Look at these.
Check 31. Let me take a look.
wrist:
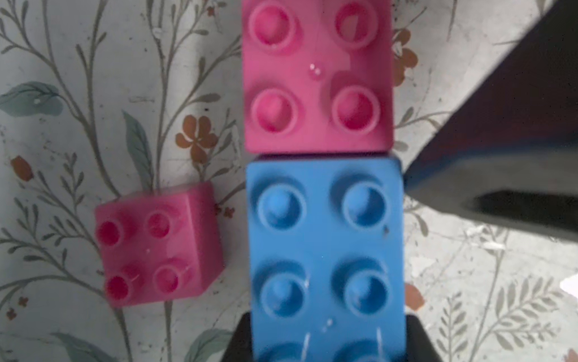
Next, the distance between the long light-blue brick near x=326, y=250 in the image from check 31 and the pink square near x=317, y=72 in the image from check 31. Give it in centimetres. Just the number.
3.4
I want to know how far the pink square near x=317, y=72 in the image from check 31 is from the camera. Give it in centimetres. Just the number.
7.5
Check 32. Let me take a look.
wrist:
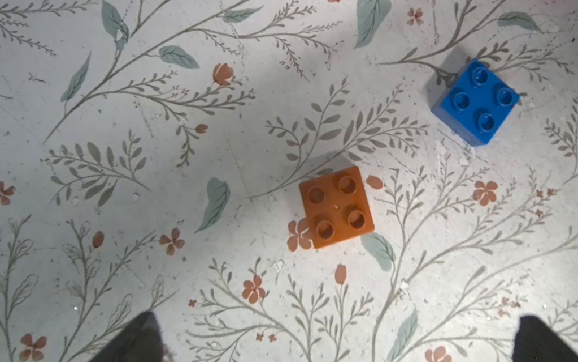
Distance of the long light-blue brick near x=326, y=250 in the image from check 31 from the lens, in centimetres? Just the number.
7.9
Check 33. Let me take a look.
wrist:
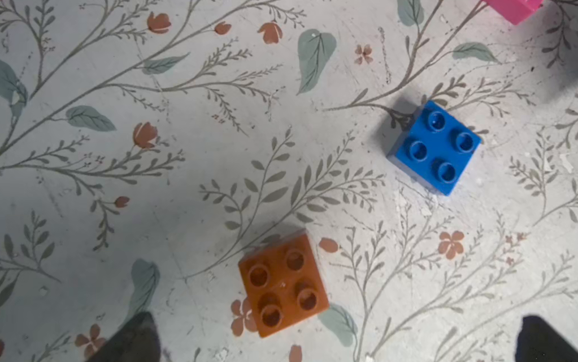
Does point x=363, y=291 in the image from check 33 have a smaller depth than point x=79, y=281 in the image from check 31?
No
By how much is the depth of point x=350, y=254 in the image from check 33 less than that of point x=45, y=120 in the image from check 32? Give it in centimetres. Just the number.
3.7
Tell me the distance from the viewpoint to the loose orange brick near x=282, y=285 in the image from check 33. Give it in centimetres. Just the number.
17.4
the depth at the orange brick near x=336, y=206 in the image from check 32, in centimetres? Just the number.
19.2
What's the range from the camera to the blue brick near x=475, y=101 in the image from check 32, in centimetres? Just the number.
18.2
